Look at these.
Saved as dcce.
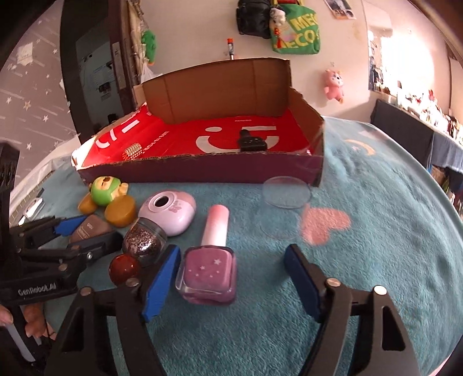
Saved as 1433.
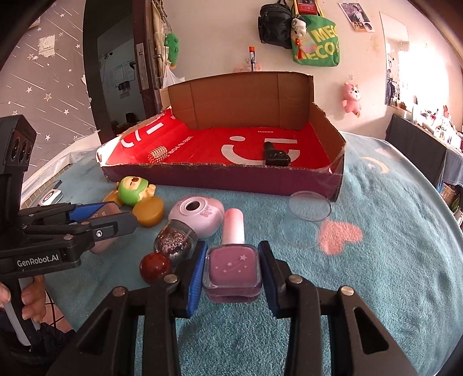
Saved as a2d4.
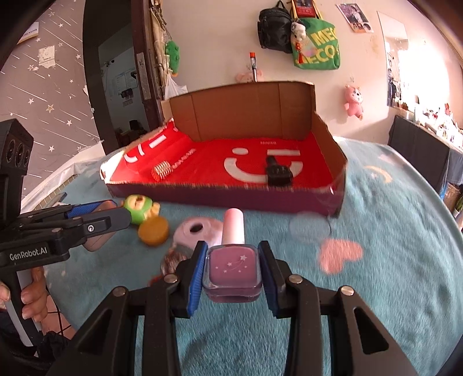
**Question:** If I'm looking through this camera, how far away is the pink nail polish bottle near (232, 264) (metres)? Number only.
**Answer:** 0.097

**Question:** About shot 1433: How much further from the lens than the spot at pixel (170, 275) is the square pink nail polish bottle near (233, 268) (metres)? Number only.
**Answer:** 0.022

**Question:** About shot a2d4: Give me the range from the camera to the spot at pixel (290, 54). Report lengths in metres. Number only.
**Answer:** 0.839

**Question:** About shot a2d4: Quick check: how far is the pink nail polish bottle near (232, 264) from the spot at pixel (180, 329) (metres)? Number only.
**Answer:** 0.073

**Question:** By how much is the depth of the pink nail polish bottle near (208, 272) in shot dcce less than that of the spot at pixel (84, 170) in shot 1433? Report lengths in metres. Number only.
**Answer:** 0.261

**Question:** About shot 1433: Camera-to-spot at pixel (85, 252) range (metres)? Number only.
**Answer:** 0.144

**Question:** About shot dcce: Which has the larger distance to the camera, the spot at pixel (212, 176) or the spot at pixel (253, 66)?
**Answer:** spot at pixel (253, 66)

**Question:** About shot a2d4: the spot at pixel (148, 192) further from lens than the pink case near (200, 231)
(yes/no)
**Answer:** yes

